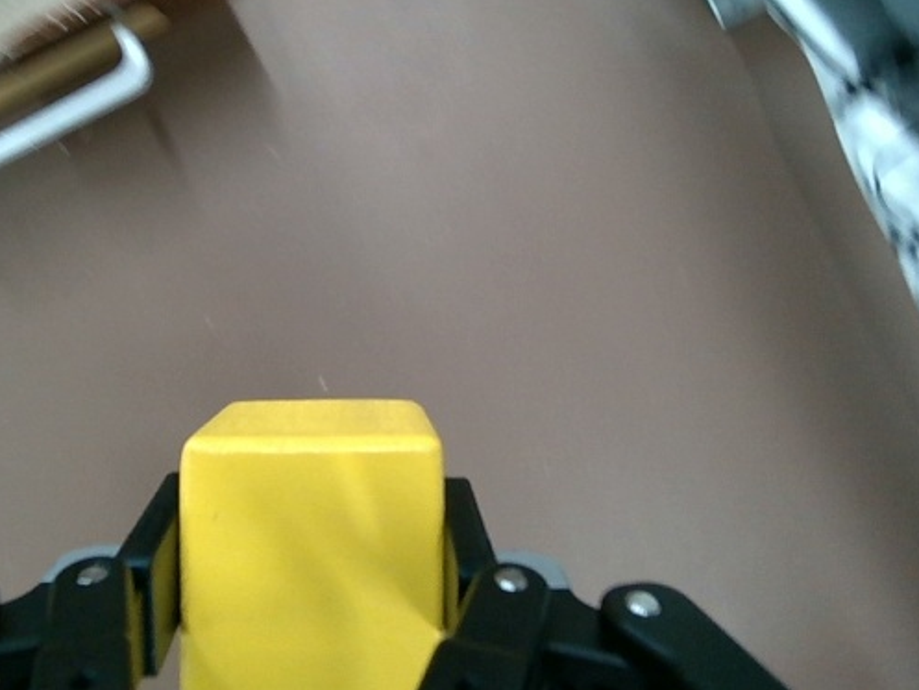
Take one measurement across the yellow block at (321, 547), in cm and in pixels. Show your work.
Physical size ≈ 4.9 cm
Edge pixels: (182, 547), (442, 547)
Size in the image = 442 - 182 = 260 px
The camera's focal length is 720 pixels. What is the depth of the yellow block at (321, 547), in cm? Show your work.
Distance from the camera = focal length · physical size / size in the image = 720 · 4.9 / 260 = 13.6 cm
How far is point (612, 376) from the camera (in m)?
0.57
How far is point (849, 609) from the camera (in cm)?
57.2
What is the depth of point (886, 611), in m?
0.57
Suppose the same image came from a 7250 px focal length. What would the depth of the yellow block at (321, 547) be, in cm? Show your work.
Distance from the camera = focal length · physical size / size in the image = 7250 · 4.9 / 260 = 136.6 cm
